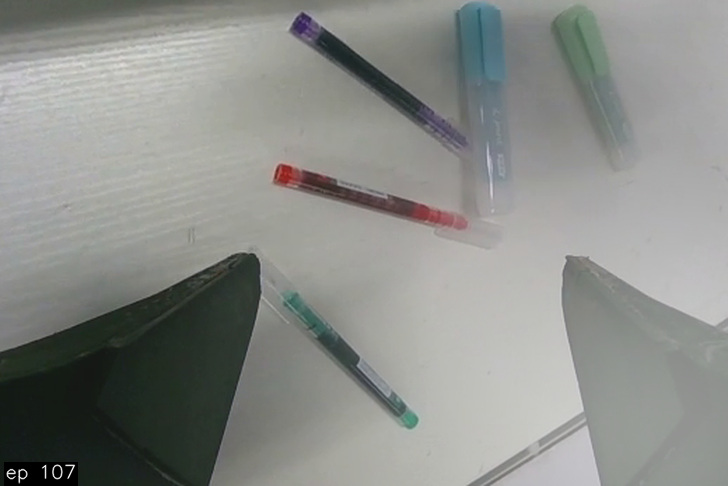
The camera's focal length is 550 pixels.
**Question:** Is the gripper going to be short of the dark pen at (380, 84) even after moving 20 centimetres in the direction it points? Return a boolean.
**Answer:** False

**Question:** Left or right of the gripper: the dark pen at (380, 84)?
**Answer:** Looks like left.

